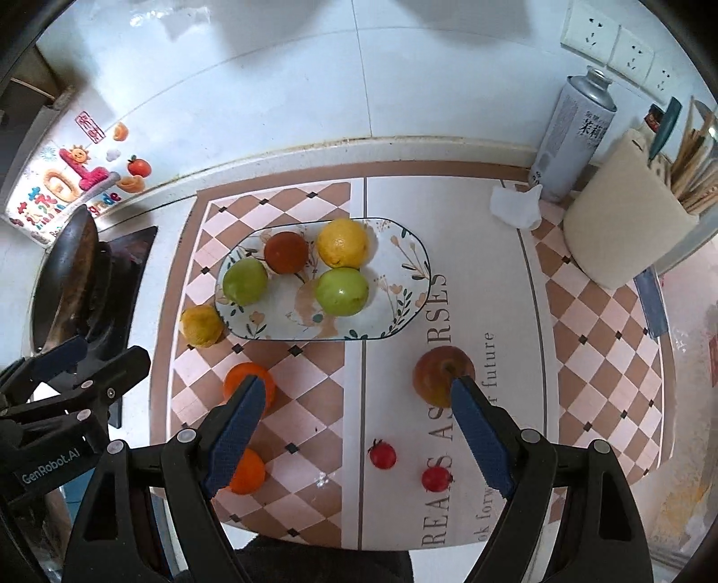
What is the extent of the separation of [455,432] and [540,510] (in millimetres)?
266

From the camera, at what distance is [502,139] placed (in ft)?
1.156

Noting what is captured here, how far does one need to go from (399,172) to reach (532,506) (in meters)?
0.451

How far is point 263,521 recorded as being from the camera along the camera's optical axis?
0.263 meters

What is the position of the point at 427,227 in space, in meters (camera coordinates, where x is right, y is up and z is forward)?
(0.098, 0.109, 0.370)

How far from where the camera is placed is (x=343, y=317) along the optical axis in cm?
33.2

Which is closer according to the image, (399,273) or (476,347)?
(476,347)

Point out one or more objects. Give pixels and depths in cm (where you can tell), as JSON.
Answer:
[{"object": "grey spray can", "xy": [570, 139]}, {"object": "crumpled tissue", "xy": [514, 207], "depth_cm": 35.1}, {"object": "cream utensil holder", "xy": [624, 220]}, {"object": "floral oval plate", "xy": [404, 310], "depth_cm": 31.7}, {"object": "reddish apple", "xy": [442, 372], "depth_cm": 25.3}]

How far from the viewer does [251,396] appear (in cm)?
9.9

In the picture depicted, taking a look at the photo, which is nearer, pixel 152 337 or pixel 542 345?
pixel 542 345

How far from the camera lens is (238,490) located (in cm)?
24.4

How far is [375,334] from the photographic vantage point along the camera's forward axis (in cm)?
30.3

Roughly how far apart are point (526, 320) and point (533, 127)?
0.314m

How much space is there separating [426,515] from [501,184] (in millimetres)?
489

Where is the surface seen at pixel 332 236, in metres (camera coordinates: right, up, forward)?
(-0.028, 0.077, 0.305)

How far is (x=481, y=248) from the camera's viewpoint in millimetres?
350

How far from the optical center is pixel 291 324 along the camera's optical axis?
33.5cm

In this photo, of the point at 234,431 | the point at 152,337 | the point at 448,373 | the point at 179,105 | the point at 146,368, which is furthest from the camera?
the point at 152,337
